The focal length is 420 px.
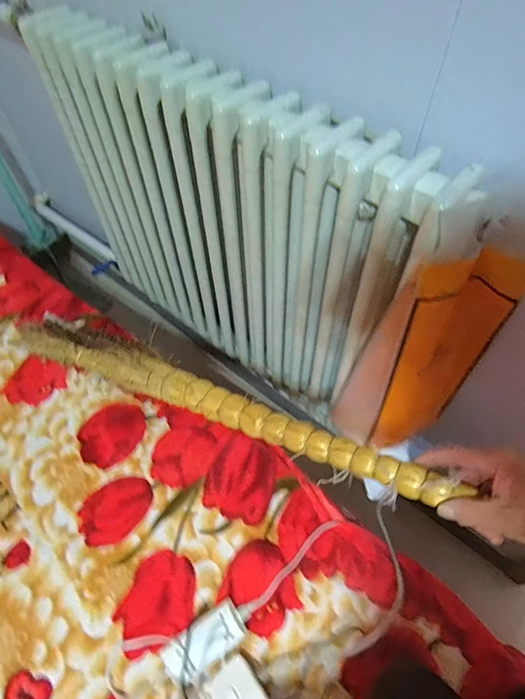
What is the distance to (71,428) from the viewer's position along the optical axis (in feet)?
2.773

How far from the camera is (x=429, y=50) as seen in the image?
46.1 cm

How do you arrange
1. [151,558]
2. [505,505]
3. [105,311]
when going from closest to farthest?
[505,505] → [151,558] → [105,311]

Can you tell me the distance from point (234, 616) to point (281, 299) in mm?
524

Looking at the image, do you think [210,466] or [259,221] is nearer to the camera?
[259,221]

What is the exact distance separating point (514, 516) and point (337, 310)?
398mm

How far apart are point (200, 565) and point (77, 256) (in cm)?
141.2

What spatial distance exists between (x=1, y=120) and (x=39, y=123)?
10.7cm

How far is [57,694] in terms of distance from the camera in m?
0.644

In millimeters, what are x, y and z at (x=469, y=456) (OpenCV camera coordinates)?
(199, 103, 401)

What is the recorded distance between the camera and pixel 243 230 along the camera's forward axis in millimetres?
693

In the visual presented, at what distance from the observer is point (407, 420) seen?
0.687 metres

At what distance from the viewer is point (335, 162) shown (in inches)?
18.77

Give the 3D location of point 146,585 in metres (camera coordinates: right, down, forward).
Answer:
(-0.191, 0.390, 0.694)

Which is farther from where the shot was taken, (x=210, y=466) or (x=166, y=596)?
(x=210, y=466)

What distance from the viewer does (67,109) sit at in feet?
2.569

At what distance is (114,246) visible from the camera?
3.613 ft

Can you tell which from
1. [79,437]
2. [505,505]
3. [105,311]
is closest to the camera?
[505,505]

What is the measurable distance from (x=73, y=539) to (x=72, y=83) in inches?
31.16

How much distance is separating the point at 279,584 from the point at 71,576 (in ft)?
1.165

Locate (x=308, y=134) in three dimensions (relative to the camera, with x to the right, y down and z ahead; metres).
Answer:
(0.054, -0.255, 0.491)

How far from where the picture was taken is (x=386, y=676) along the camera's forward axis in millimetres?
551

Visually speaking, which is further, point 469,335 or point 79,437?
point 79,437
